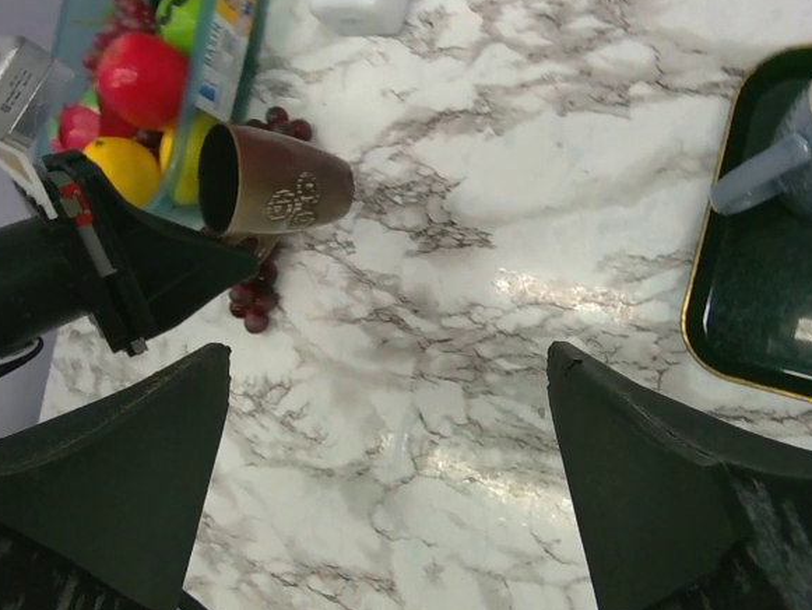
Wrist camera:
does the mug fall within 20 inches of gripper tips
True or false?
True
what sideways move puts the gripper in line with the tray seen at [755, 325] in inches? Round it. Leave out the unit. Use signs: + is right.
8
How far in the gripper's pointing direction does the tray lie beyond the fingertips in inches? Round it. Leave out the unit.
4
